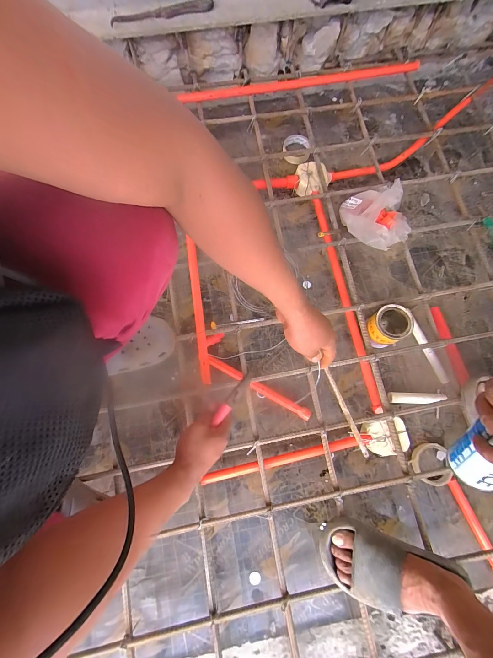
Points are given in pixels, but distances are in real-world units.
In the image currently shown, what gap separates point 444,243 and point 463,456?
677 mm

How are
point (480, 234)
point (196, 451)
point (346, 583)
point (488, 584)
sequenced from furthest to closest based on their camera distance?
point (480, 234)
point (488, 584)
point (346, 583)
point (196, 451)

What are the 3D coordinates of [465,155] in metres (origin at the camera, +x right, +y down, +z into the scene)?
(0.724, -0.573, 0.908)

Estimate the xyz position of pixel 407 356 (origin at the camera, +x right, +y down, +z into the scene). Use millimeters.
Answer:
(431, 74, 733)

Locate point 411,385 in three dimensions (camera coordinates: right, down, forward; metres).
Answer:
(0.420, 0.145, 0.698)

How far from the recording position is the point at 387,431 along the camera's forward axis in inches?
24.98

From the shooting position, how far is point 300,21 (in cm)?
80.3

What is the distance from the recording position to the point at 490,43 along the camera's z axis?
3.154ft

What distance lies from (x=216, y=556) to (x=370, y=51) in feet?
5.122

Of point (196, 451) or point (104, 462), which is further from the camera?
point (104, 462)

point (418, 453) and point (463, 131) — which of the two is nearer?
point (418, 453)

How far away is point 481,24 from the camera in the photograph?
93.0 centimetres

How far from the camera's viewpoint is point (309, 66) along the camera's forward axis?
0.913 metres

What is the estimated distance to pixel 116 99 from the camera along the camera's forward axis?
186 mm

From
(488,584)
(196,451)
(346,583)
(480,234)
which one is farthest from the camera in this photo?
(480,234)

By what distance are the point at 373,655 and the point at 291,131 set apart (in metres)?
1.381

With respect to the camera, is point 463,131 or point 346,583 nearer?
point 346,583

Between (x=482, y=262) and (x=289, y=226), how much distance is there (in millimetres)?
565

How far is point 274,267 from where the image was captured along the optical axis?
360mm

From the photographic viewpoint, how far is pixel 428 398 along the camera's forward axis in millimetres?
658

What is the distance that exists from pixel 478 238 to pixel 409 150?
0.335m

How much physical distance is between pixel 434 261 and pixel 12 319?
3.131 ft

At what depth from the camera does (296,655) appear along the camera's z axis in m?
0.536
